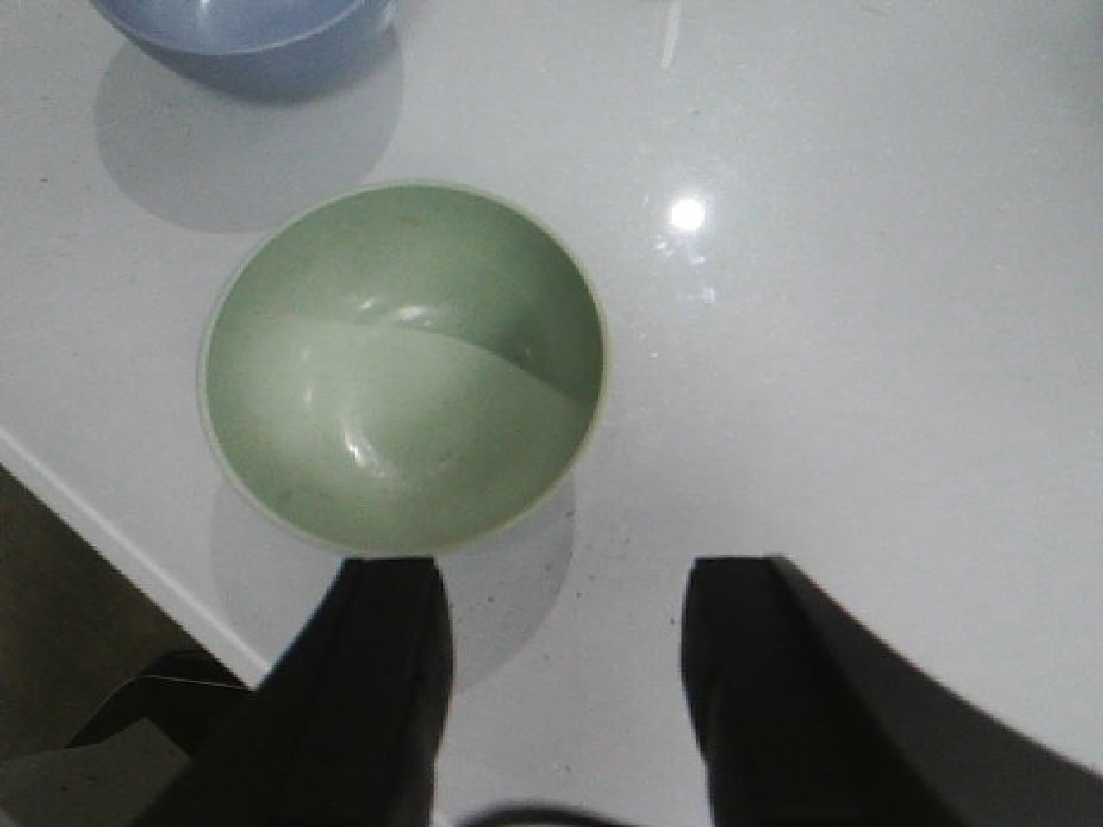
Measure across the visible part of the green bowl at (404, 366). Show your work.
Physical size ≈ 12.9 cm
Opposite edges: (200, 368), (604, 368)
Size in the image = 604 - 200 = 404 px
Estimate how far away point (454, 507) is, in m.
0.30
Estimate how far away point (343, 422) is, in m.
0.32
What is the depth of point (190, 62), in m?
0.32
